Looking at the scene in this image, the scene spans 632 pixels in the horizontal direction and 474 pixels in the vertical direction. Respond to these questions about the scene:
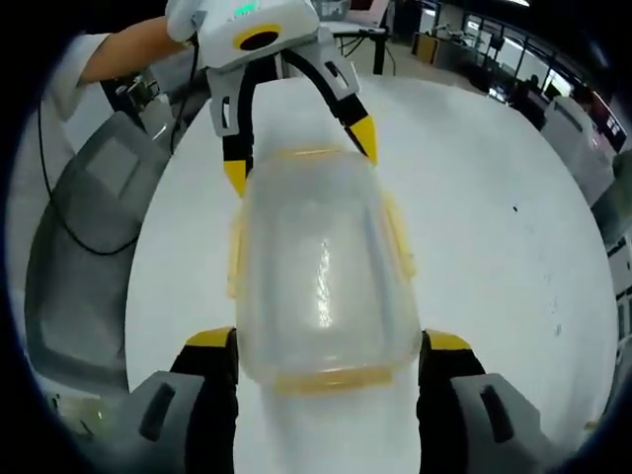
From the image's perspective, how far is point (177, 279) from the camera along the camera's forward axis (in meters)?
0.197

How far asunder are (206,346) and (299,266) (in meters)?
0.091

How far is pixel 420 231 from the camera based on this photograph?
0.702 ft

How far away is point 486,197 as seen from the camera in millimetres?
237

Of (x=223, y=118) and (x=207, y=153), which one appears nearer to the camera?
(x=223, y=118)

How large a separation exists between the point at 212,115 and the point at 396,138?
0.878 feet

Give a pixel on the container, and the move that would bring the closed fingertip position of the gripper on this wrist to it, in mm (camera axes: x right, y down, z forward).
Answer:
(321, 267), offset (-13, -35, 26)

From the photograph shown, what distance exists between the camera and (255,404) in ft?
0.456

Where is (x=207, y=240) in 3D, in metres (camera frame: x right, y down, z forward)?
(-0.136, 0.001, 0.219)

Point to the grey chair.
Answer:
(81,296)

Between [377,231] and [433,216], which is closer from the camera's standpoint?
[377,231]

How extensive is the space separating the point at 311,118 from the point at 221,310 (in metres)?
0.327

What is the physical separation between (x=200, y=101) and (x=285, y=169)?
156.7 centimetres

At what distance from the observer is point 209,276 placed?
19.8cm

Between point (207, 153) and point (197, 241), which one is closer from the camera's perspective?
point (197, 241)

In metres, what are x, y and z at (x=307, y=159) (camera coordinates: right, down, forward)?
(-0.015, -0.075, 0.185)

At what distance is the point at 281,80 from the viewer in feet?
1.459

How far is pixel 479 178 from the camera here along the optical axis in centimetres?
25.4

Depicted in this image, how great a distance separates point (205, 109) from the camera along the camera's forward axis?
40.3cm
